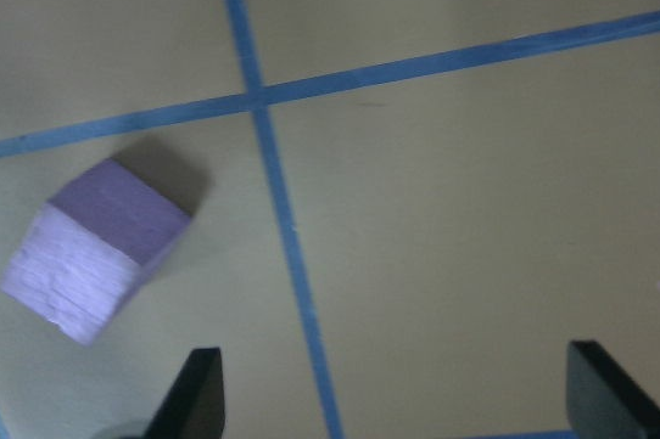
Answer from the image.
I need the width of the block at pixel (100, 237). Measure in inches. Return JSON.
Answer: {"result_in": 2.4}
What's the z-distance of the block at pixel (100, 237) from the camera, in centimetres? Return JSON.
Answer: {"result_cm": 27.6}
